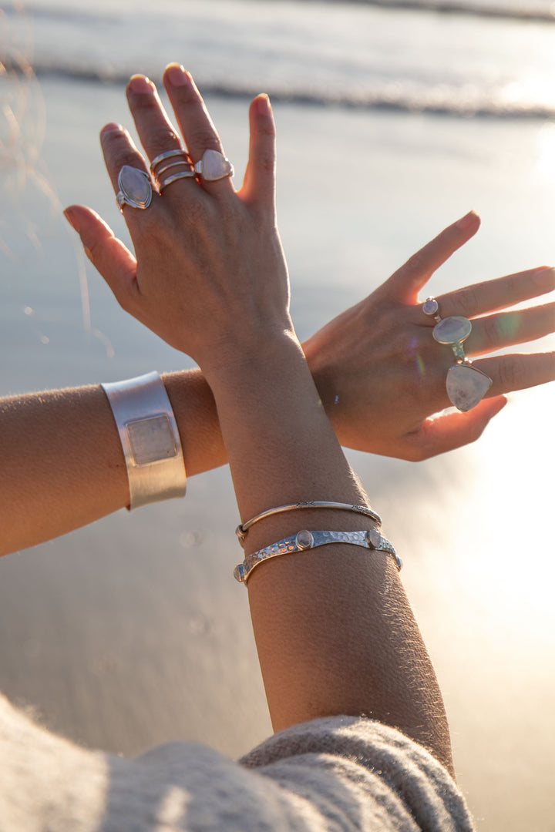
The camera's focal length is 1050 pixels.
the silver bangle at <311, 543> major axis length (metres):
0.063
the silver bangle at <311, 543> observed depth (metres):
0.417
